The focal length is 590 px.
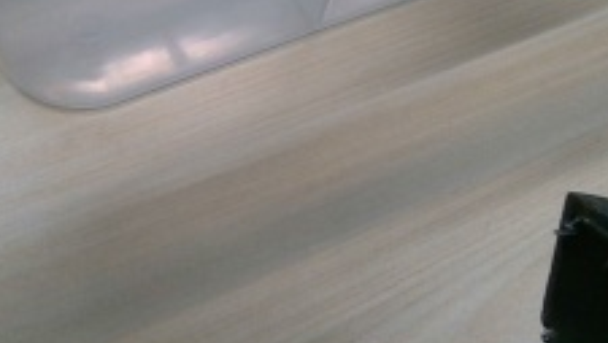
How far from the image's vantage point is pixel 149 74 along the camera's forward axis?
0.173 m

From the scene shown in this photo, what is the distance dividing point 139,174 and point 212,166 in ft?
0.069

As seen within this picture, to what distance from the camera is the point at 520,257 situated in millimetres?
174

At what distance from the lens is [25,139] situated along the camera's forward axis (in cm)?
15.9

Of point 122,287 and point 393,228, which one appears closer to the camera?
point 122,287

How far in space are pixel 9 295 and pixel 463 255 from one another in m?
0.123

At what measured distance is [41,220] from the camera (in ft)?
0.498

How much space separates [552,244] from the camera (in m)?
0.177

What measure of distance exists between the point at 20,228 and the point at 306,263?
0.079 m

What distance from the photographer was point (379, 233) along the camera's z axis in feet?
0.553

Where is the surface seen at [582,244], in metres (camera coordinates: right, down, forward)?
(0.038, 0.010, 0.088)

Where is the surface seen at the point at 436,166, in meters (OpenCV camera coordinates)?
(0.037, -0.002, 0.179)

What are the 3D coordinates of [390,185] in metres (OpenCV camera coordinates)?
(0.024, 0.004, 0.175)

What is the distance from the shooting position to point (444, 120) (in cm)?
18.5

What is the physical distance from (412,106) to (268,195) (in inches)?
2.08

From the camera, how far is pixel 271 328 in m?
0.154

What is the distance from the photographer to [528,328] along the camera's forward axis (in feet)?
0.547

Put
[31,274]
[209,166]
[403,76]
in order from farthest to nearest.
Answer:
[403,76]
[209,166]
[31,274]

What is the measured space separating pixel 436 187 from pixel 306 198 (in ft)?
0.124

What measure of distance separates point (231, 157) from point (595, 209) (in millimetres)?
102

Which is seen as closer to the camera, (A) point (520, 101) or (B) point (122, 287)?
(B) point (122, 287)

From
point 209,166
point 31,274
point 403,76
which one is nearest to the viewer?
point 31,274
